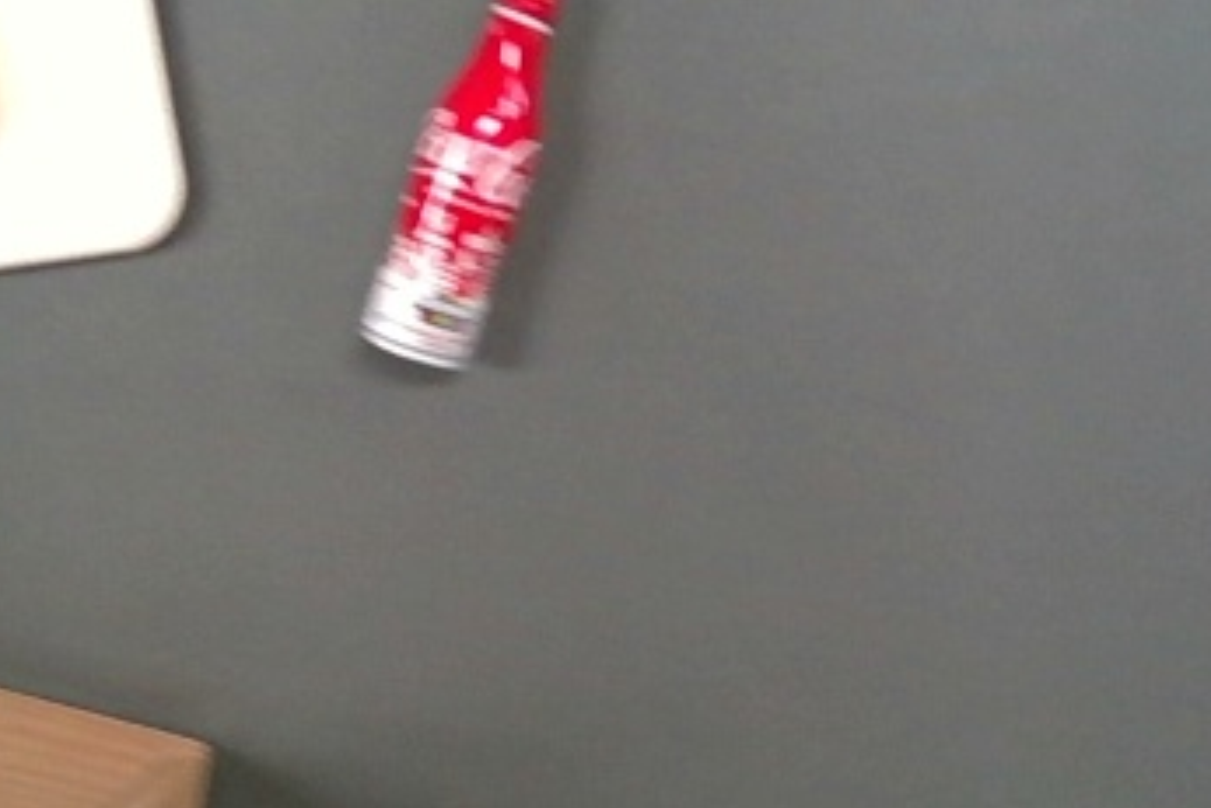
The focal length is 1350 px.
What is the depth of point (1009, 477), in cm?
67.4
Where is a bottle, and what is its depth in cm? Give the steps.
Position in the image: (453, 232)
Edges: (419, 148), (529, 184)
Span in the image = √((529 - 419)² + (184 - 148)²) = 116 px
Physical span ≈ 5.3 cm
Depth = focal length × physical span / span in the image = 1350 × 5.3 / 116 = 61.7 cm
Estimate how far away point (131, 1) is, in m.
0.658
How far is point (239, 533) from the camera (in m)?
0.700
